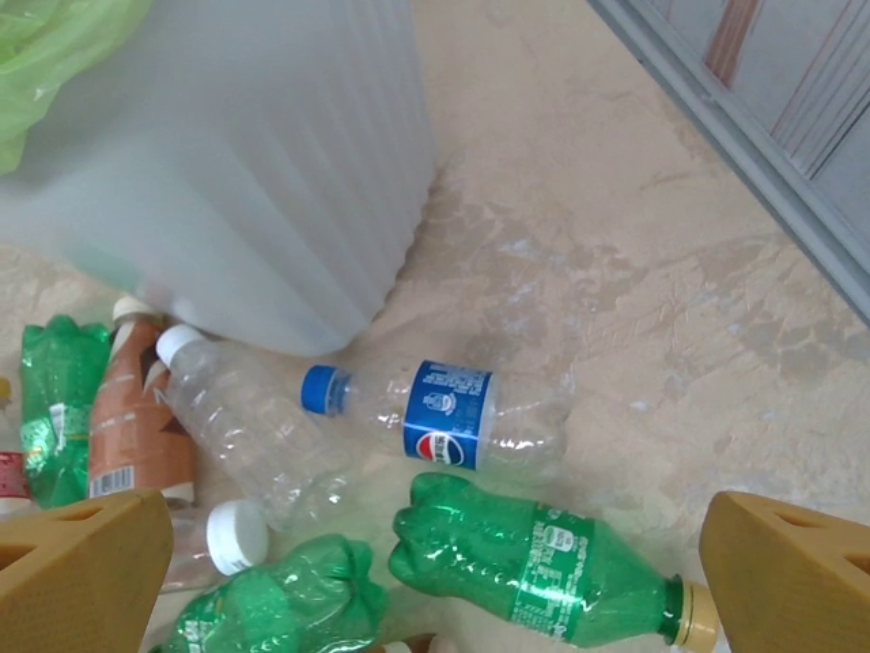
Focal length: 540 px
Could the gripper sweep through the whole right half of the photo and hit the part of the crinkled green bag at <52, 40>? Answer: no
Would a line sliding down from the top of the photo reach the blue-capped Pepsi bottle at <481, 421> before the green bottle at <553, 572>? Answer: yes
